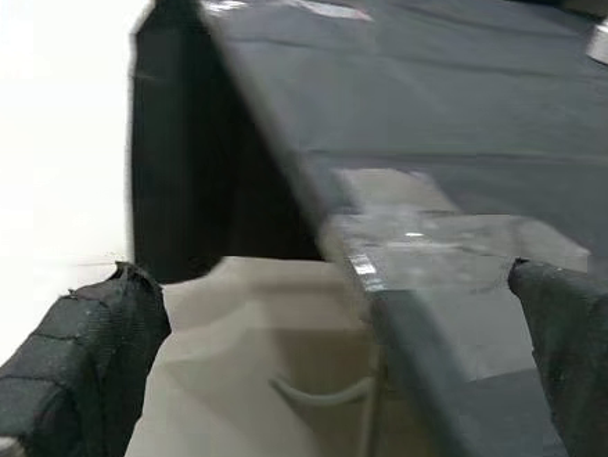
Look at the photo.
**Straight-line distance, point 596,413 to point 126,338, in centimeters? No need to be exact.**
7 centimeters

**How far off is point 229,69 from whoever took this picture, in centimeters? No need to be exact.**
49 centimeters

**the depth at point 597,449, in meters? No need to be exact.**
0.08 meters

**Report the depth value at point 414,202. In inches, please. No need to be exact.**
12 inches

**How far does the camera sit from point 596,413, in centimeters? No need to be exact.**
8 centimeters

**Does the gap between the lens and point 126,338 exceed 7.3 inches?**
no

